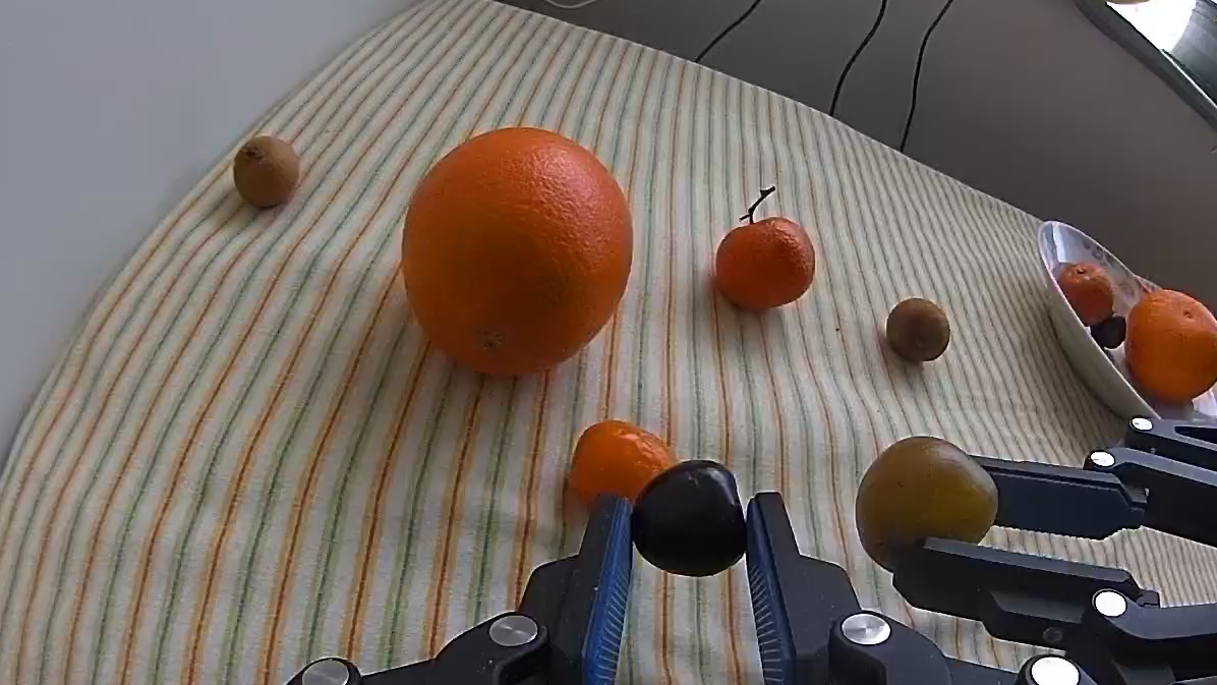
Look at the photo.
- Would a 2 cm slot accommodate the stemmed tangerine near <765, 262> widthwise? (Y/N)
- N
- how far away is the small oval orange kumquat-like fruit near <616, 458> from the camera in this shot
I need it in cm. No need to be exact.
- 15 cm
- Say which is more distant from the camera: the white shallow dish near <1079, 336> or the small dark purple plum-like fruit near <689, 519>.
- The white shallow dish
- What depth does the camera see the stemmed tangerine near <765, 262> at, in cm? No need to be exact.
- 22 cm
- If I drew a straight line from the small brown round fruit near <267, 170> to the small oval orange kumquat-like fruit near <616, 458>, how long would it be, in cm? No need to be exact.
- 15 cm
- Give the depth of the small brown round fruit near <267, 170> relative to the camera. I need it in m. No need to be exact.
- 0.17 m
